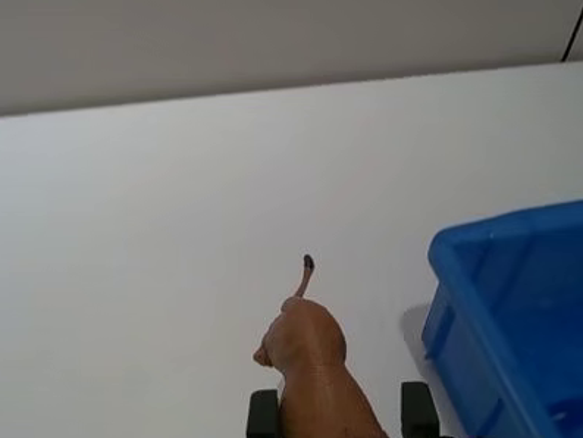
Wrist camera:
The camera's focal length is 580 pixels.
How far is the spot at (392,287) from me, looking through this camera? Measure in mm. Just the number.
325
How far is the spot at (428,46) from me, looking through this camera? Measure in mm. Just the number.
473
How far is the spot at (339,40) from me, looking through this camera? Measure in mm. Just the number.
448
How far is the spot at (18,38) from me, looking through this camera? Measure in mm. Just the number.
385
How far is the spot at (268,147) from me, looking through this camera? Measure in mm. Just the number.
400
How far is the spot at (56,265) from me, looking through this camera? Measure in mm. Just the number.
320
